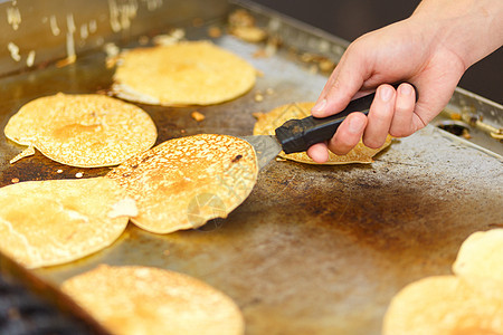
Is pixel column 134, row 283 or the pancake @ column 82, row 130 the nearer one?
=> pixel column 134, row 283
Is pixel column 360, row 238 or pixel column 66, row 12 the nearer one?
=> pixel column 360, row 238
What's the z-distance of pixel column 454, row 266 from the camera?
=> ~514 mm
